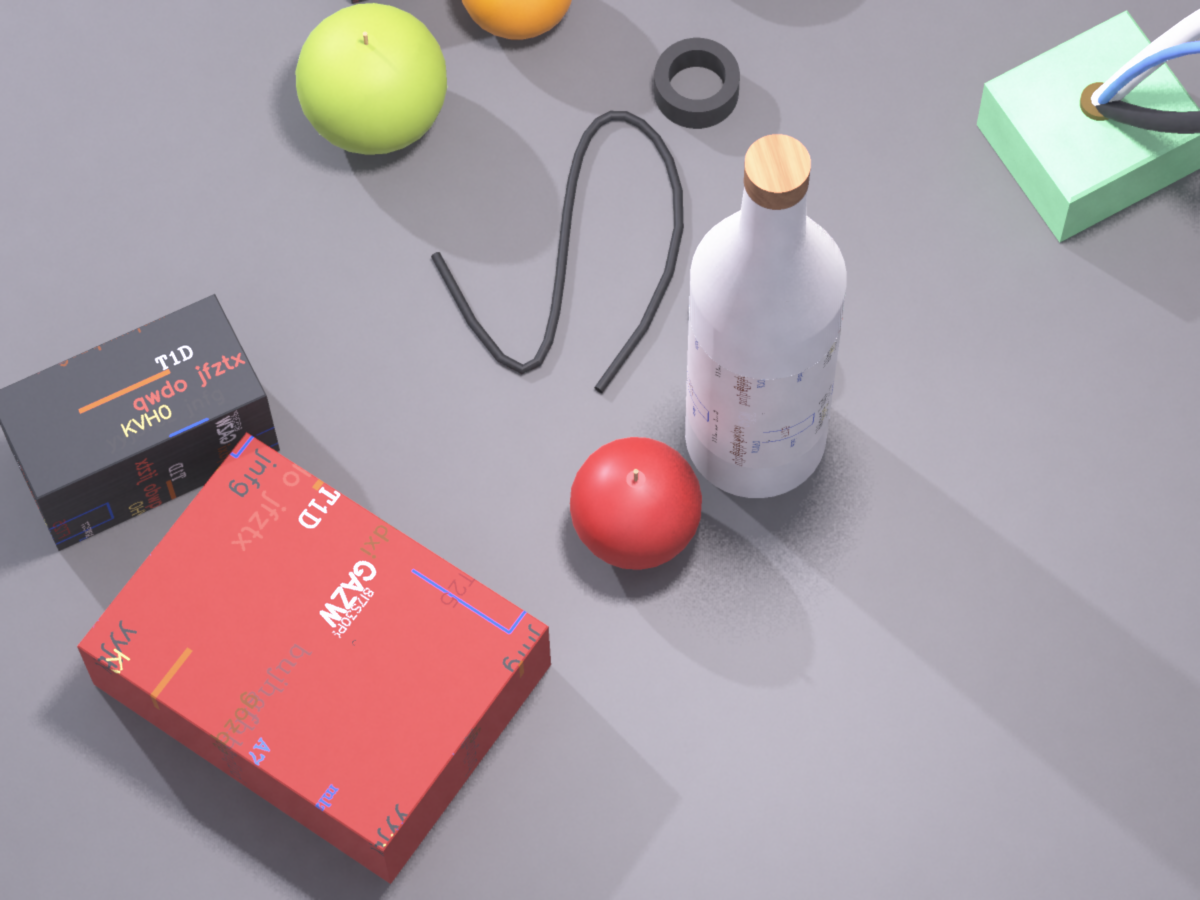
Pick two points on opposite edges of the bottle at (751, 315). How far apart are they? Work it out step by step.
Physical size ≈ 7.4 cm
Opposite edges: (689, 313), (841, 318)
Apparent size = √((841 - 689)² + (318 - 313)²) = 152 px
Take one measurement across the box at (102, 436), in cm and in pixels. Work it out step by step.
Physical size ≈ 12.9 cm
Opposite edges: (22, 473), (252, 369)
Apparent size = √((252 - 22)² + (473 - 369)²) = 252 px
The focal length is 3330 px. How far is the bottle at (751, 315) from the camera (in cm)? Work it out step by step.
Depth = focal length · physical size / apparent size = 3330 · 7.4 / 152 = 162.1 cm
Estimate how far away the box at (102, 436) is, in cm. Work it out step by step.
Depth = focal length · physical size / apparent size = 3330 · 12.9 / 252 = 170.5 cm
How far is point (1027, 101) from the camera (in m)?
1.81
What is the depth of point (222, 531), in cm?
170.5
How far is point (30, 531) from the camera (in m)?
1.77
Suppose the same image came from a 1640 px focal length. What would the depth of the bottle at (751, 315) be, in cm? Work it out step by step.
Depth = focal length · physical size / apparent size = 1640 · 7.4 / 152 = 79.8 cm
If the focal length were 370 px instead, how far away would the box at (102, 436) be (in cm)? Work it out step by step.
Depth = focal length · physical size / apparent size = 370 · 12.9 / 252 = 18.9 cm
